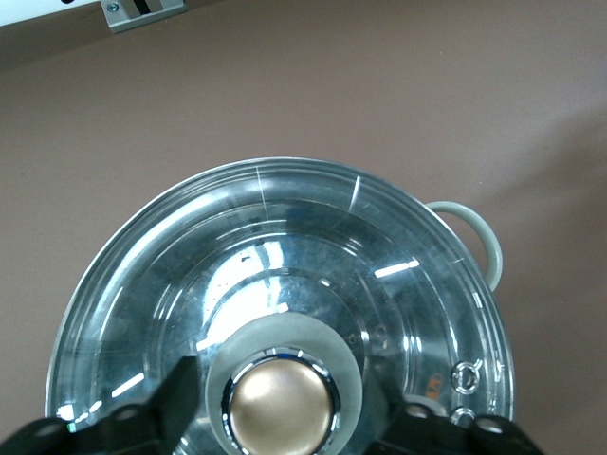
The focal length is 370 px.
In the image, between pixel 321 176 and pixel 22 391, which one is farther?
pixel 22 391

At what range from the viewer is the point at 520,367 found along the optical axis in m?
0.328

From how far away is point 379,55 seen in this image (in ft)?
1.248

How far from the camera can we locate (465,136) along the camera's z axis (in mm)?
368

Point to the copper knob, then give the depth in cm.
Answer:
[280,403], 13.8 cm

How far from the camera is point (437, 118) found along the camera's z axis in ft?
1.214

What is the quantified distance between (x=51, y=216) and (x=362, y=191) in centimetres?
30.6

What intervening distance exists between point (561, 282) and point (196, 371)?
344 mm

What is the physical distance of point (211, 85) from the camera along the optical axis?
368mm

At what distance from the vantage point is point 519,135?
1.213ft

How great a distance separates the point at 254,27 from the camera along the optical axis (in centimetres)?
38.1

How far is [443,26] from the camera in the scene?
0.389 m

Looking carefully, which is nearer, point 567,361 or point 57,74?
point 567,361

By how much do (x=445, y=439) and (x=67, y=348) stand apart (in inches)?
6.76

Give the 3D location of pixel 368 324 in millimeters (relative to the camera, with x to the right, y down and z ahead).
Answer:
(33, 50, 196)

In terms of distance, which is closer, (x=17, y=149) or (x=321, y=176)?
(x=321, y=176)

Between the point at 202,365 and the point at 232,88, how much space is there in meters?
0.285

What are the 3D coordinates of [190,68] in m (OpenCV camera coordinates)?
(-0.118, -0.165, 0.370)
